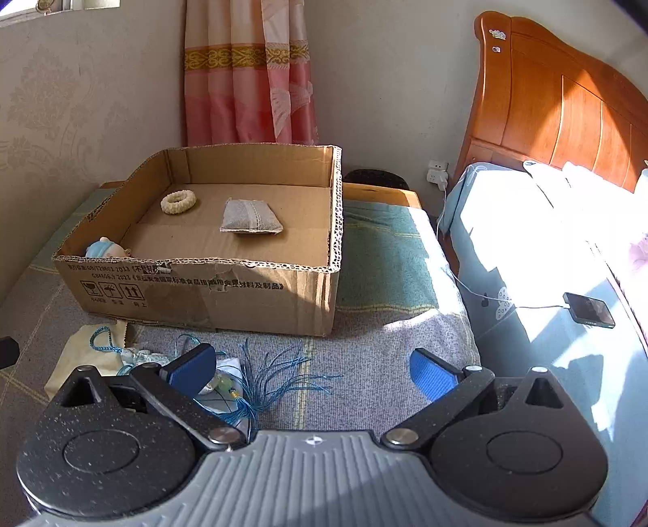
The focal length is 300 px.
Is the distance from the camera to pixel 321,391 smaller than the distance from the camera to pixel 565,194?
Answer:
Yep
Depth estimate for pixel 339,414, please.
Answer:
20.1 cm
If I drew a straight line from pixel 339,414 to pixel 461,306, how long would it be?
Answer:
16.9 cm
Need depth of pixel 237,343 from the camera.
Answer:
23.5 cm
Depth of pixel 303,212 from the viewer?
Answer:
35.4 cm
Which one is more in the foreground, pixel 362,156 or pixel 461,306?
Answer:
Pixel 461,306
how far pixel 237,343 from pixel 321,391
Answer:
7.7 cm
